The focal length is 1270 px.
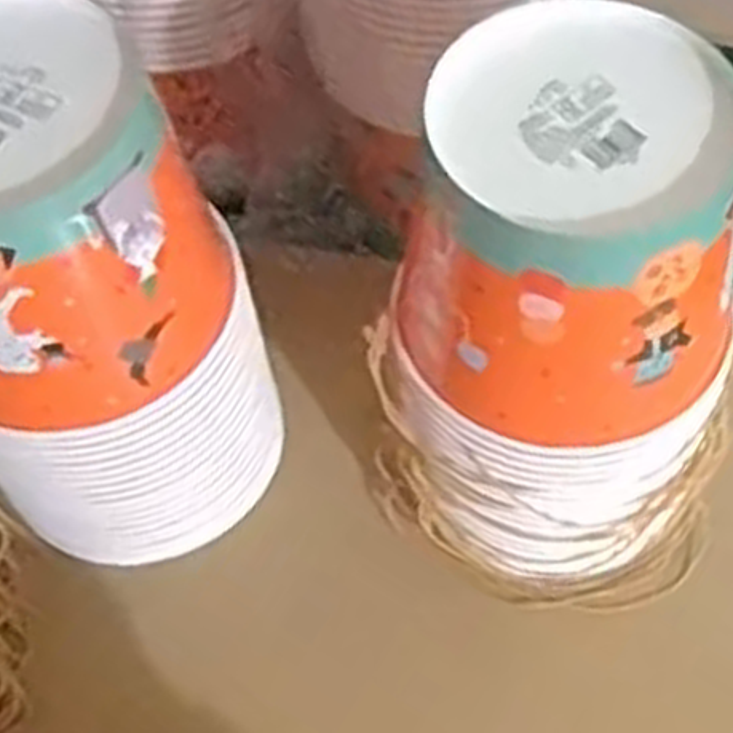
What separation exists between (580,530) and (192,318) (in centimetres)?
21.8

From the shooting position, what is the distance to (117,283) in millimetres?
550

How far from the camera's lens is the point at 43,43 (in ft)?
1.835

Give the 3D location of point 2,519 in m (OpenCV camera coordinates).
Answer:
(-0.201, 0.087, 0.730)

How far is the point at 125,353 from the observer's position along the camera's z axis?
0.579 meters

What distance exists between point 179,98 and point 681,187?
0.373 m

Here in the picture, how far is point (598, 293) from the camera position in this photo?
0.500 meters

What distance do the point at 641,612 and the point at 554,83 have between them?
297 millimetres

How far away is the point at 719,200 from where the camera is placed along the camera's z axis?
49.8 centimetres

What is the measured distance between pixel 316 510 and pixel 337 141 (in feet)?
0.738

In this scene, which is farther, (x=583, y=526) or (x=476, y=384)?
(x=583, y=526)

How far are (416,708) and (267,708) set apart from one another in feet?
0.259

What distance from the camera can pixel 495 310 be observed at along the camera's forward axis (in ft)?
1.709

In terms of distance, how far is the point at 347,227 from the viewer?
808mm

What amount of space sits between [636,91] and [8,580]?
0.422 metres

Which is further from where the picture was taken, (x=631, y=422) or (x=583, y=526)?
(x=583, y=526)

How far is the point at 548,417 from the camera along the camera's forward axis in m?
0.568

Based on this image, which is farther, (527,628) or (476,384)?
(527,628)

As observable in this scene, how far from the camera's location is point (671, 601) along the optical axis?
67.5 centimetres

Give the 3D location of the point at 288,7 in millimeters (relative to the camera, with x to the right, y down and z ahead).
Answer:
(-41, -196, 725)

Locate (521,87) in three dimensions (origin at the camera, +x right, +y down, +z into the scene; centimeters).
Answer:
(6.4, -11.4, 52.6)
